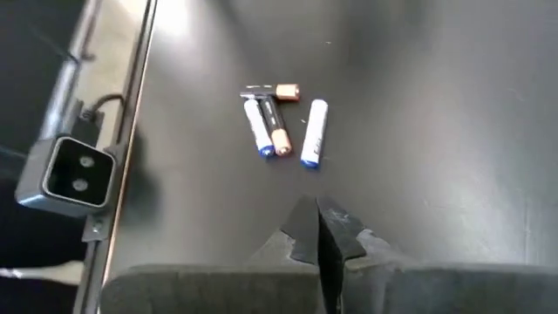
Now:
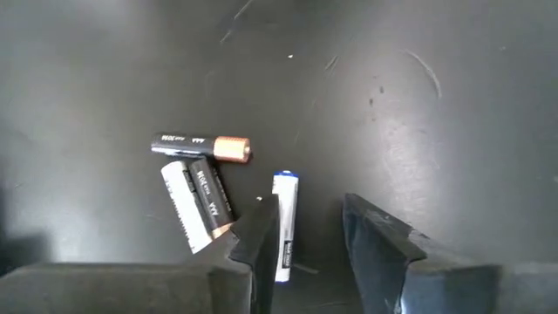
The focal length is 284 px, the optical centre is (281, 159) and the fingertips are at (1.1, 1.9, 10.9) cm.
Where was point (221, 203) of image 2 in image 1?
[278, 119]
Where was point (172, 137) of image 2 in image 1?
[252, 86]
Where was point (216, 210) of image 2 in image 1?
[274, 121]
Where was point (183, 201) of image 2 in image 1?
[256, 121]
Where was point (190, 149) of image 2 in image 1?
[263, 93]
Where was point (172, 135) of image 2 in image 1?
[252, 85]
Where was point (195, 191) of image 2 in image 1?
[263, 114]
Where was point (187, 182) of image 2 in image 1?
[258, 111]
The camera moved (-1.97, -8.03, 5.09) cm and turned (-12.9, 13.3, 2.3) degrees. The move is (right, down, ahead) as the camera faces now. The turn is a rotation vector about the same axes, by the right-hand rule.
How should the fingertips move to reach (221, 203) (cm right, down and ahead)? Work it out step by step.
Same point in image 1: (278, 119)
Lens distortion: small
Without the rotation = (278, 119) rotated by (12.9, -13.3, -2.3) degrees = (205, 49)
Disparity in y = 49 - 203 = -154 px
Pixels from centre = 49 - 159 = -110 px
Depth = (focal length · move down - pixels from centre · move ahead) / disparity = (284 · (-8.03) - (-110) · 5.09) / (-154) = (-2280.52 - (-559.9)) / (-154) = -1720.62 / (-154) = 11.2 cm
Right of the camera = (x - centre x) · depth / focal length = (221 - 281) · 11.2 / 284 = -2.4 cm
Down from the camera = (y - centre y) · depth / focal length = (203 - 159) · 11.2 / 284 = 1.7 cm
From the fingertips = (right, down, depth) - fingertips = (-2.4, 1.7, 11.2) - (1.1, 1.9, 10.9) = (-3.5, -0.2, 0.3) cm
Between the fingers? maybe
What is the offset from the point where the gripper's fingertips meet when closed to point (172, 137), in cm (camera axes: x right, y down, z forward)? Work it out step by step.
Same point in image 1: (252, 86)
Lens distortion: small
Without the rotation = (252, 86) rotated by (12.9, -13.3, -2.3) degrees = (171, 8)
Disparity in y = 8 - 137 = -129 px
Pixels from centre = 8 - 159 = -151 px
Depth = (focal length · move down - pixels from centre · move ahead) / disparity = (284 · (-8.03) - (-151) · 5.09) / (-129) = (-2280.52 - (-768.59)) / (-129) = -1511.93 / (-129) = 11.7 cm
Right of the camera = (x - centre x) · depth / focal length = (172 - 281) · 11.7 / 284 = -4.5 cm
Down from the camera = (y - centre y) · depth / focal length = (137 - 159) · 11.7 / 284 = -0.9 cm
From the fingertips = (right, down, depth) - fingertips = (-4.5, -0.9, 11.7) - (1.1, 1.9, 10.9) = (-5.6, -2.8, 0.8) cm
Between the fingers? no
